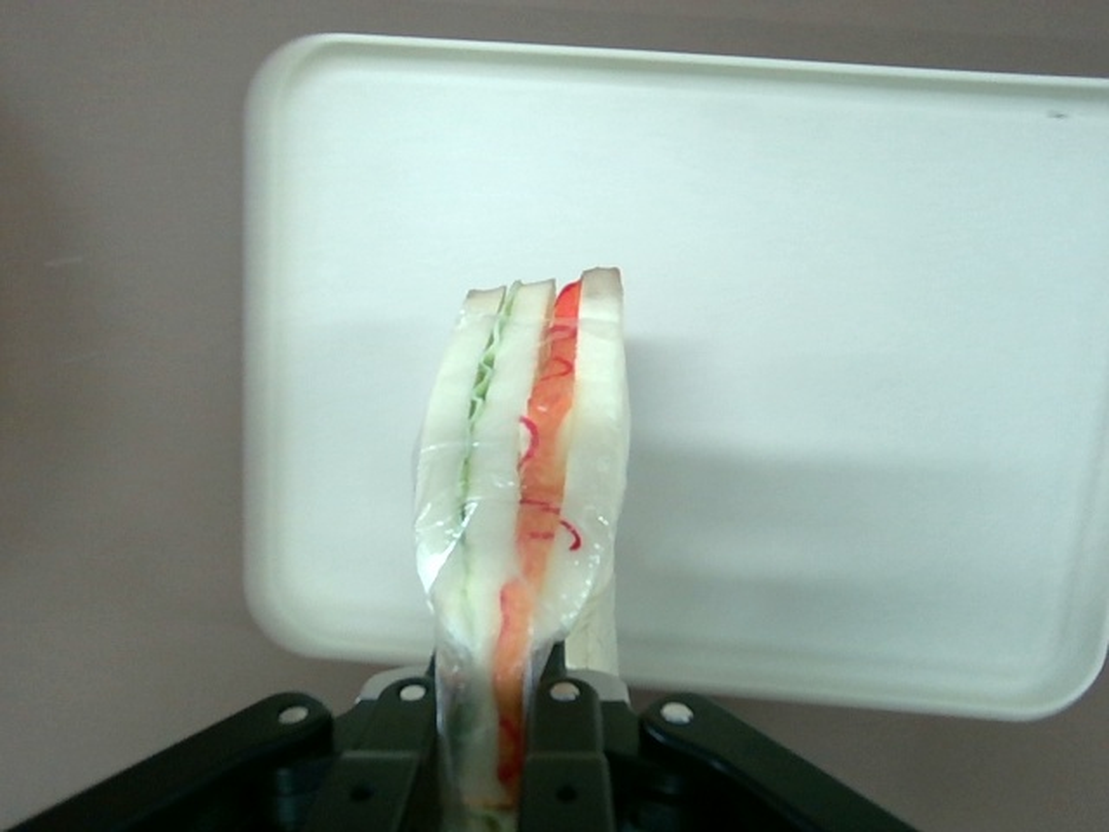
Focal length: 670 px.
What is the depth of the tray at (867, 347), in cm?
29.1
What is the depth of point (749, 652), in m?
0.306
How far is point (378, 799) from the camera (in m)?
0.085
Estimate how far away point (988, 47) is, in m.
0.267
